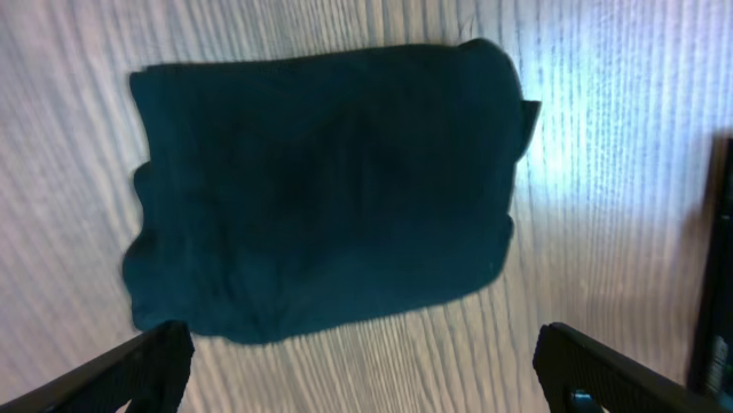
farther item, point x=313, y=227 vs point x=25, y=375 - Point x=25, y=375
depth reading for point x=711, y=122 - 21.8cm
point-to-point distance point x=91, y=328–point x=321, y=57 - 21.9cm
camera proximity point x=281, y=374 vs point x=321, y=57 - Point x=321, y=57
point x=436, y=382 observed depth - 26.8cm
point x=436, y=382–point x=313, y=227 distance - 16.5cm
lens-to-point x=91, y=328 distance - 23.3cm
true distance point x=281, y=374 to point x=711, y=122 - 31.3cm
